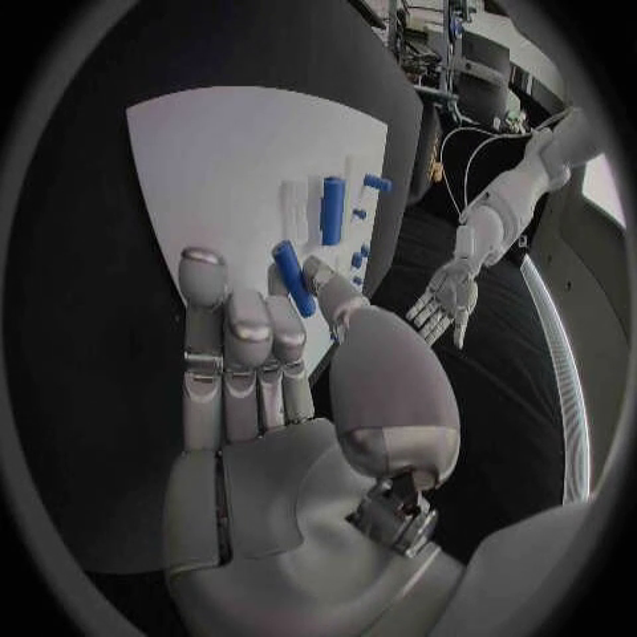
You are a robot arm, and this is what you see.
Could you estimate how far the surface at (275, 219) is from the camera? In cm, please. Maybe 15.4 cm.
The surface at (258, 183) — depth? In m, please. The camera is 0.124 m from the surface at (258, 183).
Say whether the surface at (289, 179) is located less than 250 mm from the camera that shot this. yes
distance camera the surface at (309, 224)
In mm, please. That's 197 mm.
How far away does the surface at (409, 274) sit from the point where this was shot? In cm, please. I'd say 138.4 cm.
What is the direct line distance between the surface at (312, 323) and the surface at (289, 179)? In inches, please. Approximately 7.4 in.
